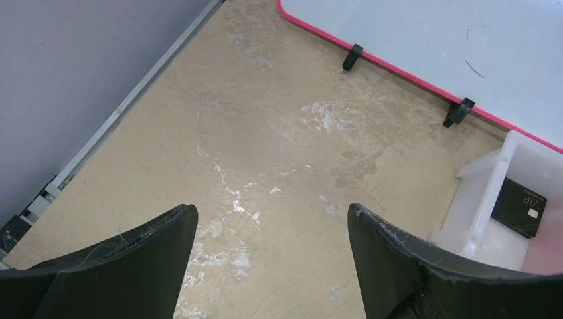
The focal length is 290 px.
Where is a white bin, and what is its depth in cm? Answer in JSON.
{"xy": [474, 236], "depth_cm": 26.5}
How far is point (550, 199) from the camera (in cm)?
34.0
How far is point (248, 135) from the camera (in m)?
0.367
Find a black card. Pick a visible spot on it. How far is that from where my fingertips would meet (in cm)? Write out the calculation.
Where the fingertips would meet: at (270, 210), depth ≈ 14.8 cm
Black card: at (518, 209), depth ≈ 34.2 cm
Ahead = object depth − fingertip depth = 34.2 − 14.8 = 19.4 cm
Right of the fingertips ≈ 29.1 cm
Down from the fingertips ≈ 3.2 cm
Straight-line distance = √(ahead² + right² + down²) = √(19.4² + 29.1² + 3.2²) = 35.1 cm
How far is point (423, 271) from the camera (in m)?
0.069
